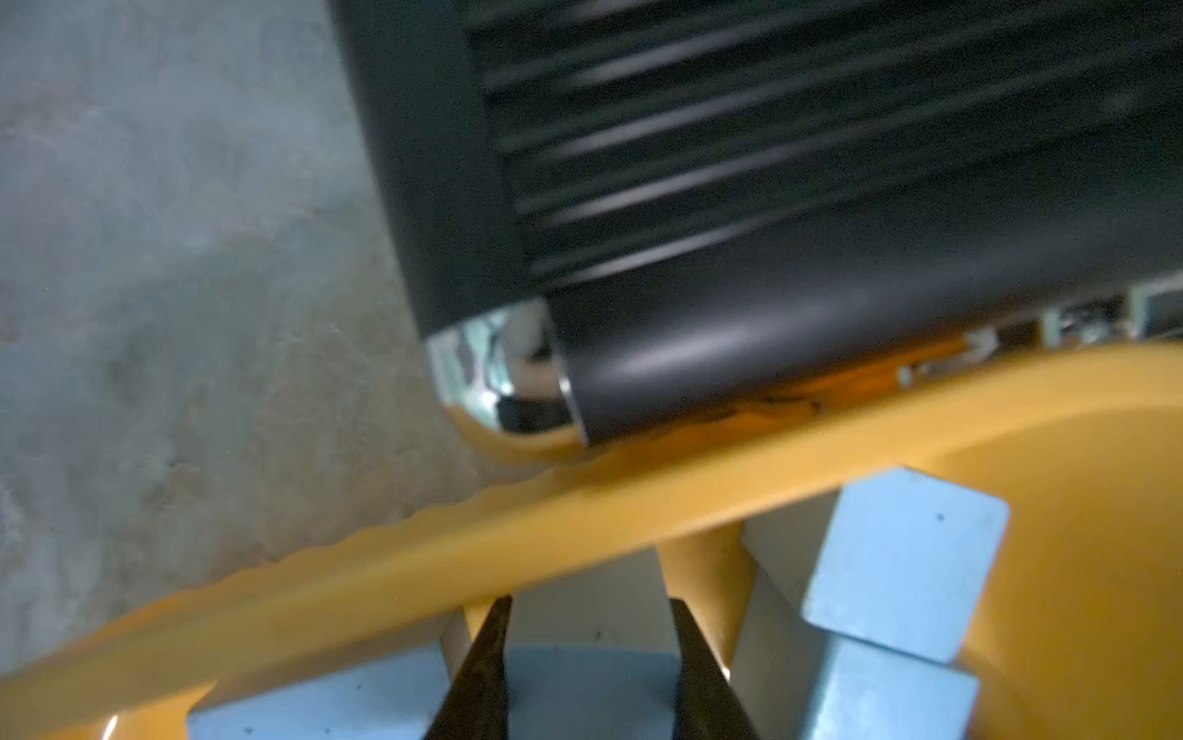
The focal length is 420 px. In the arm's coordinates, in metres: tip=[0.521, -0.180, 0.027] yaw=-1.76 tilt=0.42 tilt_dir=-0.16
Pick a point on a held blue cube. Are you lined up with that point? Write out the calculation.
Held blue cube: at (589, 692)
Where the gripper would land: (585, 587)
Error right in the image ≈ 0.001 m
Error up in the image ≈ 0.009 m (measured in the arm's xy plane; from this camera angle, the point appears below the landing spot)
Image right, in the arm's axes = (cos(yaw), sin(yaw)) = (cos(-1.76), sin(-1.76)) = (-0.188, -0.982)
Image up, in the arm's axes = (-sin(yaw), cos(yaw)) = (0.982, -0.188)
Move = error right × image right + error up × image up = 0.001 × (-0.188, -0.982) + 0.009 × (0.982, -0.188) = (0.009, -0.003) m
Target = tip + move = (0.521, -0.180) + (0.009, -0.003) = (0.530, -0.183) m
Distance to move = √(0.009² + (-0.003)²) = 0.009 m
Lined up (within 0.02 m)? 0.009 < 0.02, so yes
